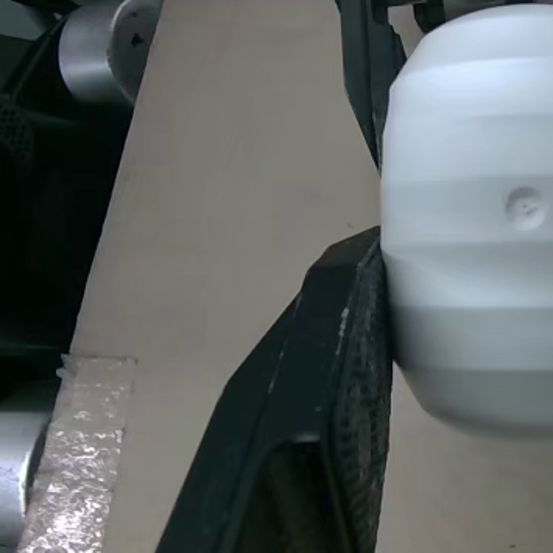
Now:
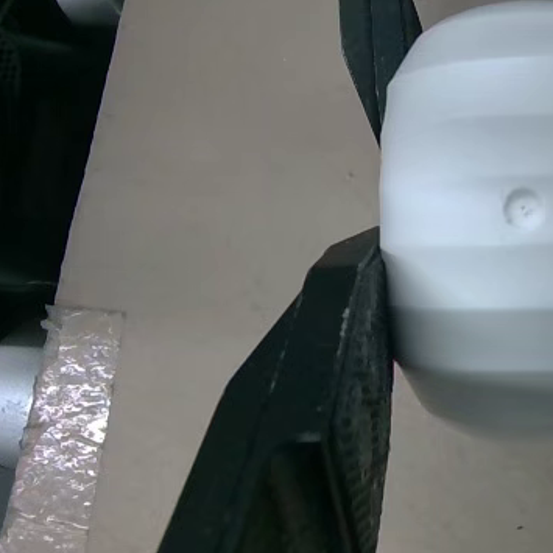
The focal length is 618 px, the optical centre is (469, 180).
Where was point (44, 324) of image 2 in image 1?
[59, 372]
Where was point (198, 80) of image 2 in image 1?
[209, 143]
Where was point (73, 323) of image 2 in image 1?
[87, 370]
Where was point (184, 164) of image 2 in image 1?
[196, 219]
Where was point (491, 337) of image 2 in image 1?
moved
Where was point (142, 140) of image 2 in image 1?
[156, 199]
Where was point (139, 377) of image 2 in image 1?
[150, 420]
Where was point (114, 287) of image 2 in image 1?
[127, 335]
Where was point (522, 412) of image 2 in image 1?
moved
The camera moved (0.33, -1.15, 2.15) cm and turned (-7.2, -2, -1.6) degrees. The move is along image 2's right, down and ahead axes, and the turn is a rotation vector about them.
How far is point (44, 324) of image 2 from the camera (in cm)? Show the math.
In image 1: (59, 372)
Lens distortion: small
With the camera's turn undone = (59, 372) rotated by (7.2, 2, 1.6) degrees = (97, 276)
Shift in x = 97 - 44 = 53 px
Pixels from centre = 97 - 469 = -372 px
Depth = (focal length × move right - pixels from centre × move ahead) / shift = (618 × 0.33 - (-372) × 2.15) / 53 = (203.94 - (-799.8)) / 53 = 1003.74 / 53 = 18.9 cm
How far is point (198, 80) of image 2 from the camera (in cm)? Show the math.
In image 1: (209, 143)
Lens distortion: small
With the camera's turn undone = (209, 143) rotated by (7.2, 2, 1.6) degrees = (232, 58)
Shift in x = 232 - 198 = 34 px
Pixels from centre = 232 - 469 = -237 px
Depth = (focal length × move right - pixels from centre × move ahead) / shift = (618 × 0.33 - (-237) × 2.15) / 34 = (203.94 - (-509.55)) / 34 = 713.49 / 34 = 21.0 cm
